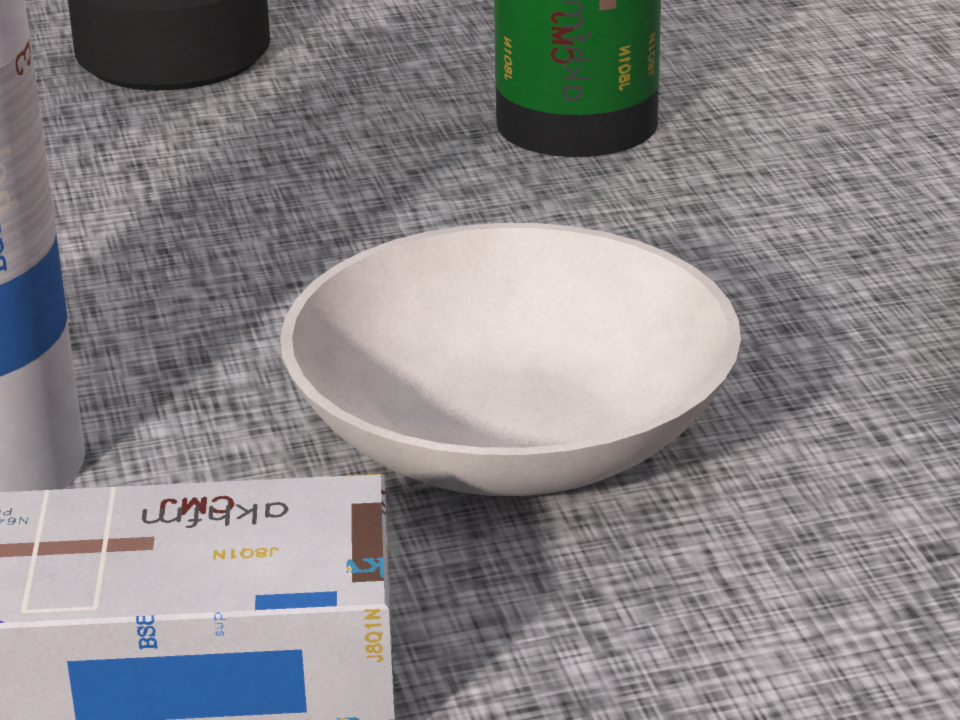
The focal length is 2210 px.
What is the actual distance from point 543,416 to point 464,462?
0.064 metres

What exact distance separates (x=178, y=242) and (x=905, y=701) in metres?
0.285

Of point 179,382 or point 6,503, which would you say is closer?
point 6,503

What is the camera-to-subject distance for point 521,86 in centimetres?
70.8

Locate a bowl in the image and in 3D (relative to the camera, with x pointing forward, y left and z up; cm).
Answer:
(510, 354), at (59.8, -0.8, 0.1)

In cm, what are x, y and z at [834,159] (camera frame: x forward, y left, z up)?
(70.8, -11.3, 6.4)

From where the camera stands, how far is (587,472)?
52.1 cm

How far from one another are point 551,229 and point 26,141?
0.510ft

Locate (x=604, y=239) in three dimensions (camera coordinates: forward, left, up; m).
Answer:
(0.598, -0.034, 0.033)

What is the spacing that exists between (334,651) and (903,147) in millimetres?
334

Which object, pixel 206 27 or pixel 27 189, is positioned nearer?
pixel 27 189

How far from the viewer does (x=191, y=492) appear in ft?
1.595

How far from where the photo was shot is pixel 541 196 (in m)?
0.689

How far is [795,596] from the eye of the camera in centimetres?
51.2

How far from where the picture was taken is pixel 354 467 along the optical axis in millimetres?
561

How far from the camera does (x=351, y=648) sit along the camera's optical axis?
45.5cm

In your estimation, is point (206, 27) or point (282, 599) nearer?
point (282, 599)

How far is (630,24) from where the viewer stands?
2.279ft
